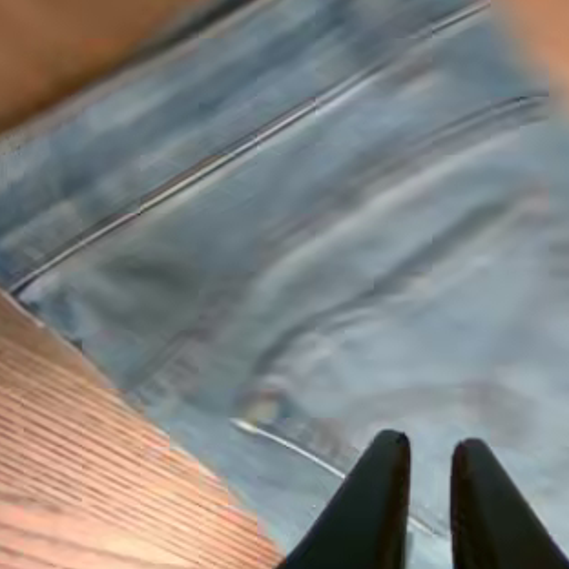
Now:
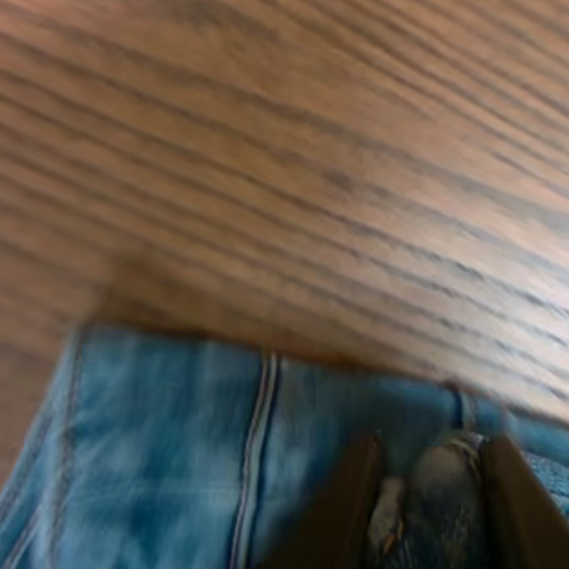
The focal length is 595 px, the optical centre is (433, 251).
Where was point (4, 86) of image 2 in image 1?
out of view
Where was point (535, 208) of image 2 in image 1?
out of view
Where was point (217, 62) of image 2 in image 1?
out of view
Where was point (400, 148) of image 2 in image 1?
out of view
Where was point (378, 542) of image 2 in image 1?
on the gripper
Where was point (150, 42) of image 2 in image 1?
out of view
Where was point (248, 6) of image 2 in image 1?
out of view
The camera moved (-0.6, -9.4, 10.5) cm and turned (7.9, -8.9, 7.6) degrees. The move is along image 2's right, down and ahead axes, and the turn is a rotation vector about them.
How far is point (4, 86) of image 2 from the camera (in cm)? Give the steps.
Same point in image 1: out of view, so can't triangulate
Estimated depth ≈ 12.7 cm
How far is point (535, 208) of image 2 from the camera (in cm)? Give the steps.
Same point in image 1: out of view, so can't triangulate
Estimated depth ≈ 14.0 cm
